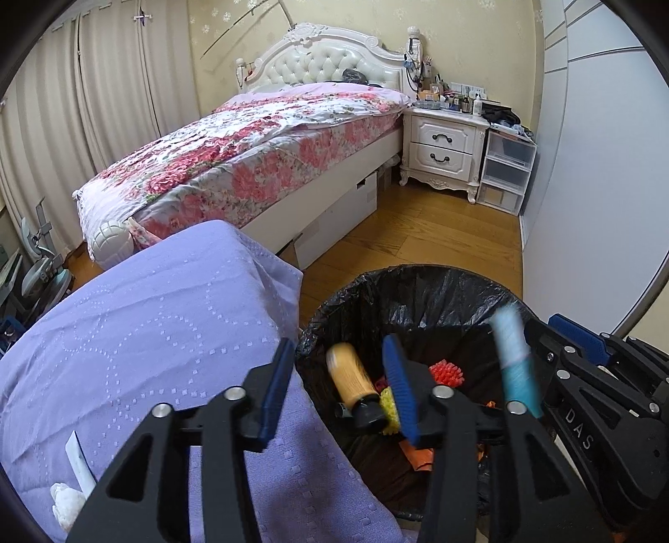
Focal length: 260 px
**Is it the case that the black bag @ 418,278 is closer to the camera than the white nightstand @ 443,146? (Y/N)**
Y

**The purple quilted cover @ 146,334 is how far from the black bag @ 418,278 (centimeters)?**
roughly 29.1 cm

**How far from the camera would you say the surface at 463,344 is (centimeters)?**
roughly 27.2 cm

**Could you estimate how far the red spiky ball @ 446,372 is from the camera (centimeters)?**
roughly 25.8 cm

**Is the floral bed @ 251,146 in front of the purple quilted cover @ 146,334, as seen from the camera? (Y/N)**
N

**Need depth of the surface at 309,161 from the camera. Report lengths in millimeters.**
roughly 809 mm

